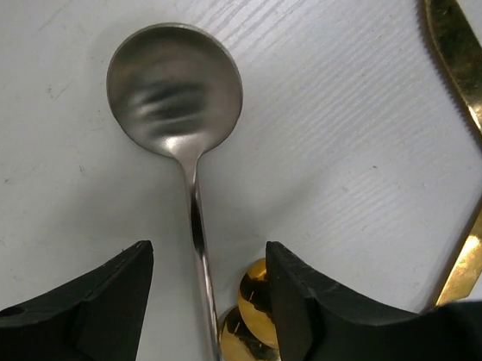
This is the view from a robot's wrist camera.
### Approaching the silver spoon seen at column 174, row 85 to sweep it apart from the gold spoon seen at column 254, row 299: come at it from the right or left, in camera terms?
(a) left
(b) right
(b) right

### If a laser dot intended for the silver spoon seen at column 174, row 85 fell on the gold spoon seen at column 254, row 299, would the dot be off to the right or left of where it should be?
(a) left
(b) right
(b) right

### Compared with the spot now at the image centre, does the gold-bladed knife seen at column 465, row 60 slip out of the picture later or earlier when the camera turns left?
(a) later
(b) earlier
(b) earlier

